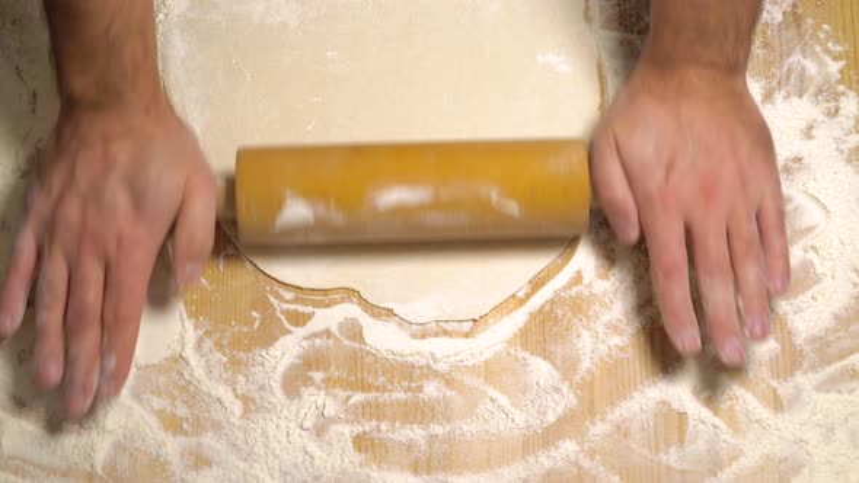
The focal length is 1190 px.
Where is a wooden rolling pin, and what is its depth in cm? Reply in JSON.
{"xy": [408, 192], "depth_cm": 75.2}
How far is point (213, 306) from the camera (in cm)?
80.3
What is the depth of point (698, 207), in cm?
76.0
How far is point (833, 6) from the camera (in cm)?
84.2
